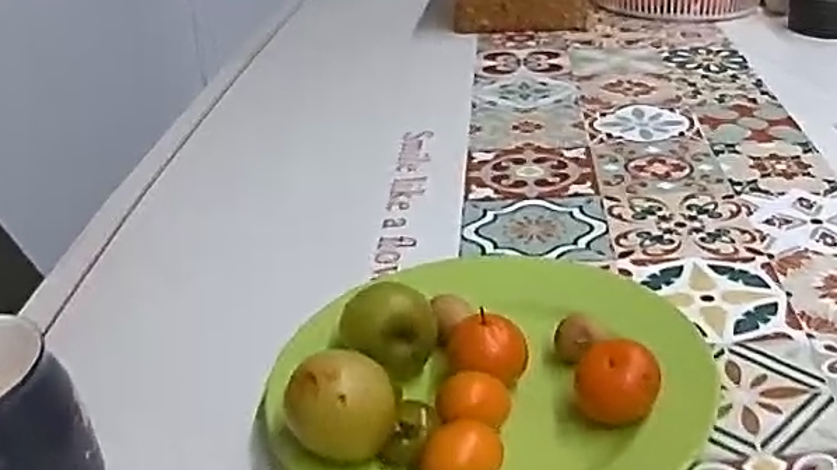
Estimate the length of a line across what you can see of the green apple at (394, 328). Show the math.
Real span ≈ 4.9 cm
Edge pixels: (349, 300), (431, 352)
Apparent span = √((431 - 349)² + (352 - 300)²) = 97 px
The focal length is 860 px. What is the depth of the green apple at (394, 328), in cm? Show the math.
Depth = focal length · real span / apparent span = 860 · 4.9 / 97 = 43.4 cm
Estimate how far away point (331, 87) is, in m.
0.88
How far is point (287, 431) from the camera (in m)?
0.39
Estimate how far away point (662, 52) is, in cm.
92.9
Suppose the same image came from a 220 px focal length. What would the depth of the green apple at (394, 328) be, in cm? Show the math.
Depth = focal length · real span / apparent span = 220 · 4.9 / 97 = 11.1 cm
